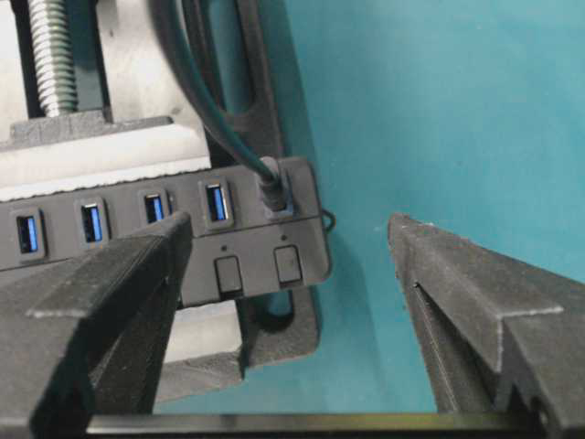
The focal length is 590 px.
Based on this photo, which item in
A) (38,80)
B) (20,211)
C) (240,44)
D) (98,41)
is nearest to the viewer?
(20,211)

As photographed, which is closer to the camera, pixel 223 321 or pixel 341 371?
pixel 223 321

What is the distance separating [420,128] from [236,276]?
0.120 metres

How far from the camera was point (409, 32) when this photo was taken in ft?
0.900

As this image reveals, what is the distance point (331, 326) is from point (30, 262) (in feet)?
0.404

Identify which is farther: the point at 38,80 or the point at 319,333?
the point at 319,333

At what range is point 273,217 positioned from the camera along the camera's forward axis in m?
0.201

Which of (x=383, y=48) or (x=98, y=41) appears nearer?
(x=98, y=41)

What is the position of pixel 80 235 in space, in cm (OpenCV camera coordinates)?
(-6.9, 0.3, 19.5)

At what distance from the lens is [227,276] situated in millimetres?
199

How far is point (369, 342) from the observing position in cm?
25.5

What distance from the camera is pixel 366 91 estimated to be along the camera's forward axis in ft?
0.884

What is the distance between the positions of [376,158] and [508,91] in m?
0.071

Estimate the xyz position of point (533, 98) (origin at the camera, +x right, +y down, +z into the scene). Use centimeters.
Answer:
(11.3, -6.0, 27.5)

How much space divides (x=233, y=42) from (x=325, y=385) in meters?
0.157

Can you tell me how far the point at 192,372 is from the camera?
0.200 m

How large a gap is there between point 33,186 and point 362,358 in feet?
0.482

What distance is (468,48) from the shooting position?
0.903ft

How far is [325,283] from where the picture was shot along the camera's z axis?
25.6cm

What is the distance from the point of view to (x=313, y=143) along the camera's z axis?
0.265 meters

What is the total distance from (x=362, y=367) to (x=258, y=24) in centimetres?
15.5

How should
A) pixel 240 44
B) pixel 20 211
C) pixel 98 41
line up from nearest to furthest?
pixel 20 211
pixel 98 41
pixel 240 44

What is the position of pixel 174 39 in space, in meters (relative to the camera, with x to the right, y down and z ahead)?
(-0.016, -0.026, 0.082)
